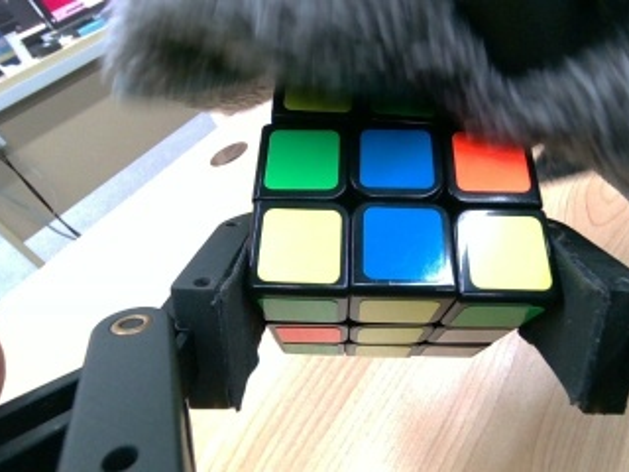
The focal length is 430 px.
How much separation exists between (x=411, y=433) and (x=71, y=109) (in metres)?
1.559

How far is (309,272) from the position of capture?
0.081m

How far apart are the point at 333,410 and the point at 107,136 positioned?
1.540 meters

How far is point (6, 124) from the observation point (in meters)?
1.312

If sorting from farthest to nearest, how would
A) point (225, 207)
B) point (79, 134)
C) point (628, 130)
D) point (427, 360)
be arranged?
point (79, 134), point (225, 207), point (427, 360), point (628, 130)

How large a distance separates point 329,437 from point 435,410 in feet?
0.172

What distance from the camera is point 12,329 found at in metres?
0.395

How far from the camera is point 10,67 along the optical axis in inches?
53.98

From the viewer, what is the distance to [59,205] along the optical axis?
144.7 centimetres

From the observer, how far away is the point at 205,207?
429 mm

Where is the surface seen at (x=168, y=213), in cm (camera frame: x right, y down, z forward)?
(-14.9, -2.3, 45.0)

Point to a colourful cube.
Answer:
(401, 242)

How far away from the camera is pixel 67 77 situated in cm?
139.7

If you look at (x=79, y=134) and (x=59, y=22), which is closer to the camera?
(x=79, y=134)

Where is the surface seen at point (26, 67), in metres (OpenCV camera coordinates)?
(-0.857, -0.503, 1.333)

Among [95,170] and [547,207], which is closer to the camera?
[547,207]

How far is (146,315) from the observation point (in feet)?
0.248

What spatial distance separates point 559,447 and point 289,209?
0.156 meters
